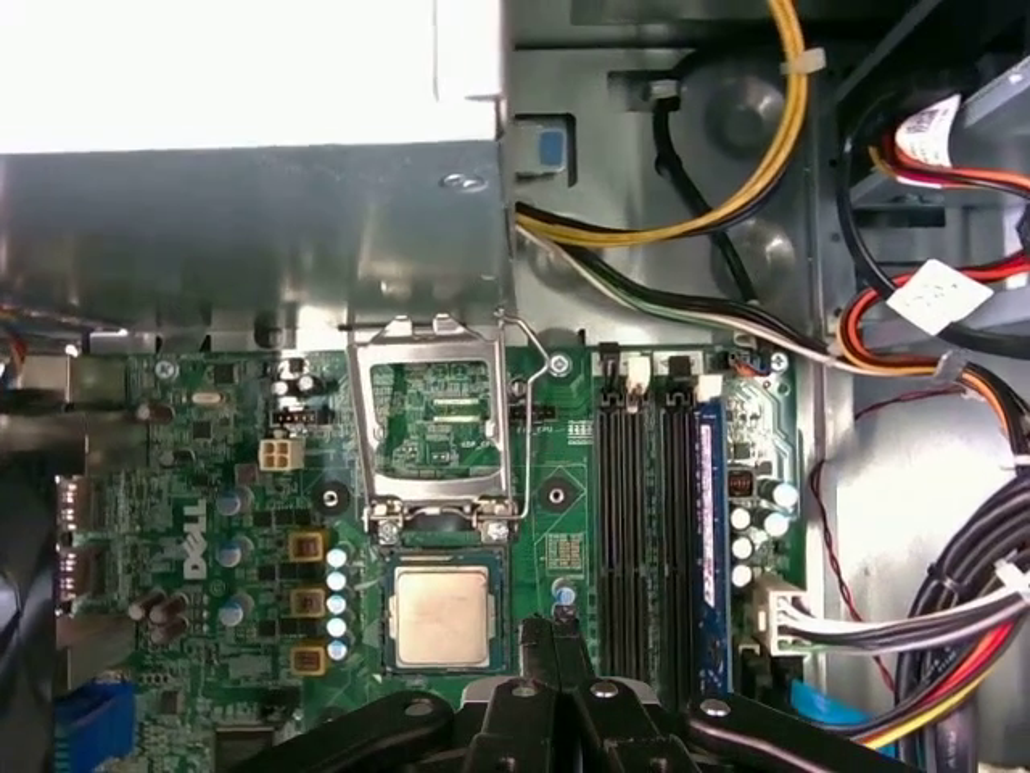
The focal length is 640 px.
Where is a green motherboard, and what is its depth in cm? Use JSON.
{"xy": [284, 619], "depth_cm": 21.2}
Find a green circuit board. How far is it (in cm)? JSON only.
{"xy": [213, 680], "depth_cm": 21.2}
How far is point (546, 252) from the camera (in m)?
0.224
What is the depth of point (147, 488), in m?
0.214
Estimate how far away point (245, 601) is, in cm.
21.1
